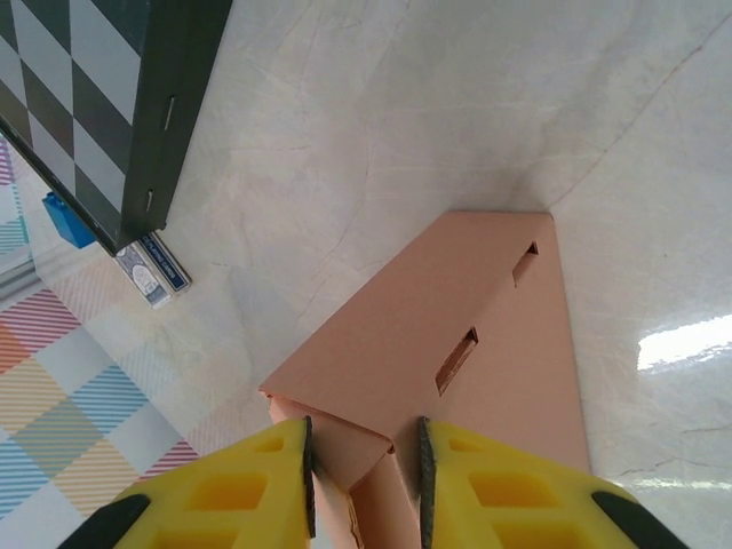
Q1. Locate a chessboard with one point. Answer in JSON.
A1. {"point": [92, 92]}

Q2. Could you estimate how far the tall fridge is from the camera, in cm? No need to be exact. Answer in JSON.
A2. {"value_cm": null}

Q3. Tell me how far into the scene the spot at [609, 398] sits, measured from the camera. Give it in cm. No need to be exact. Answer in JSON.
A3. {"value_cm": 17}

